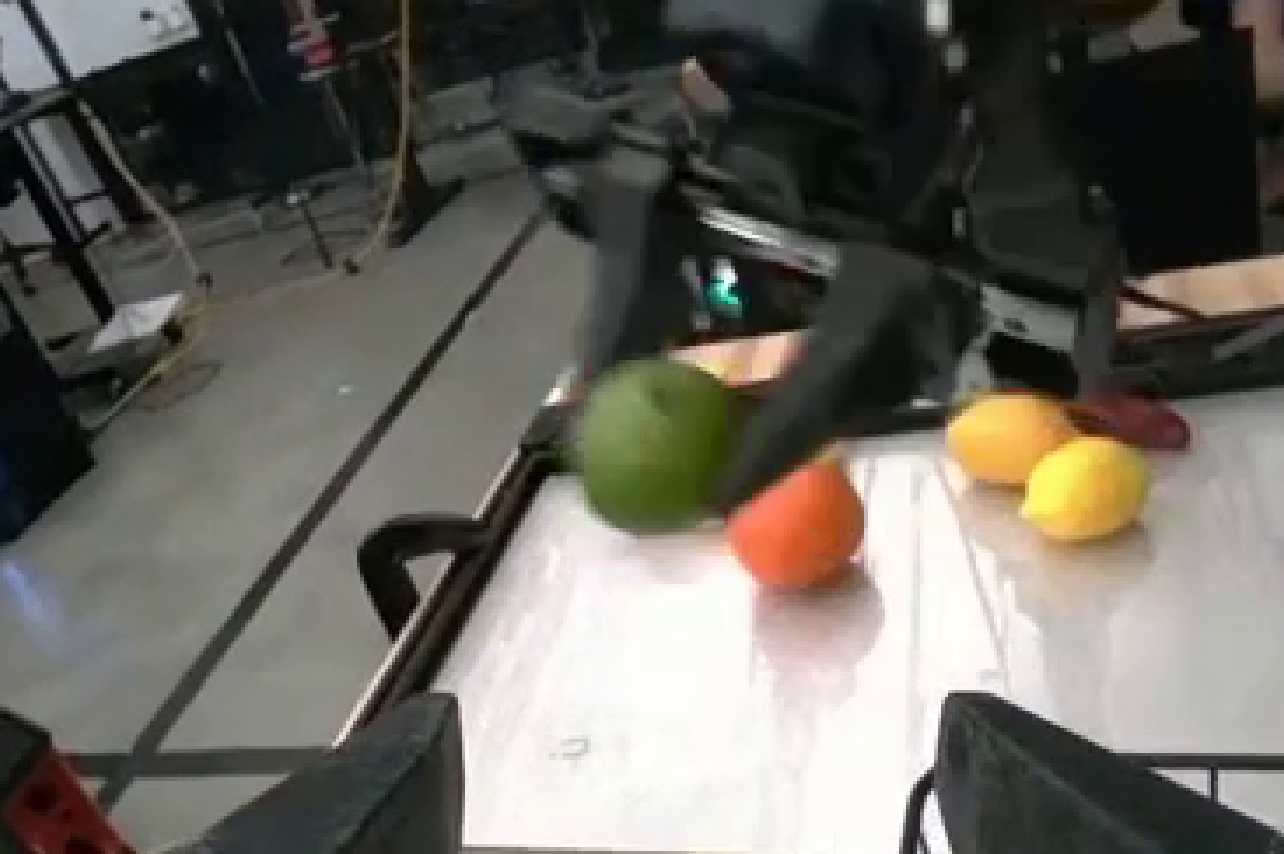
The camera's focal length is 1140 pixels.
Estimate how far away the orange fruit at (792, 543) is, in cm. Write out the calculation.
Physical span: about 7.4 cm
Endpoints: (749, 572), (859, 498)
Apparent span = sqrt((859 - 749)^2 + (572 - 498)^2) = 133 px
Depth = focal length * physical span / apparent span = 1140 * 7.4 / 133 = 63.4 cm
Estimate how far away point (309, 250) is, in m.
5.07
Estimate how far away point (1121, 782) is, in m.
0.08
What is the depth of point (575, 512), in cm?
81.3
